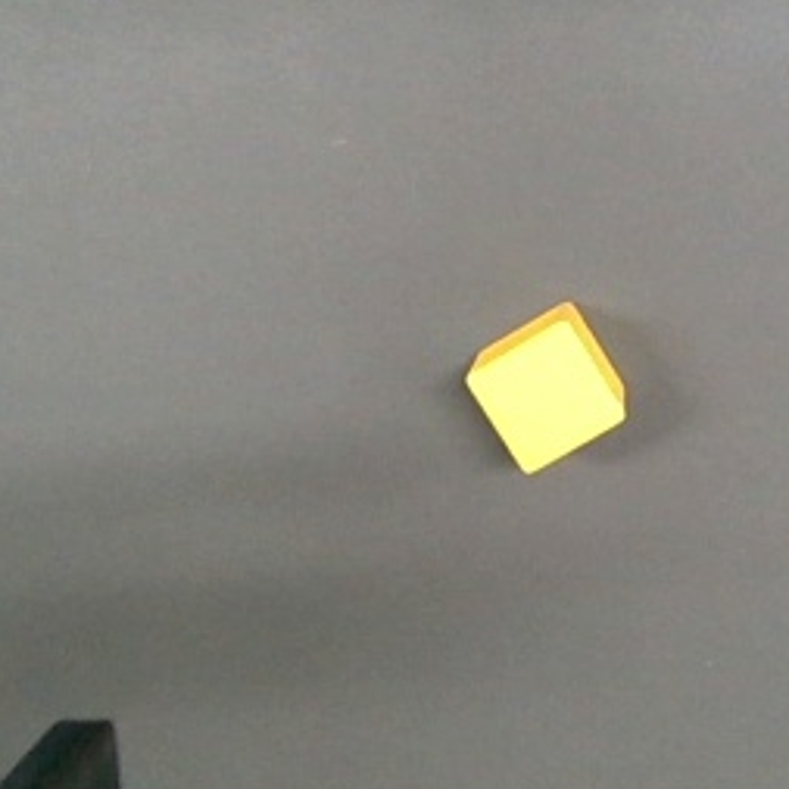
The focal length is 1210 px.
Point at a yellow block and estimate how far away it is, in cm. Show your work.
Pixel: (547, 388)
Endpoints: (515, 332), (582, 448)
Apparent size = √((582 - 515)² + (448 - 332)²) = 134 px
True size ≈ 5.7 cm
Depth = focal length × true size / apparent size = 1210 × 5.7 / 134 = 51.5 cm
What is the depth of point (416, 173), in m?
0.545
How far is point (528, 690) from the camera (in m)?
0.588
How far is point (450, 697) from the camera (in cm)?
59.1
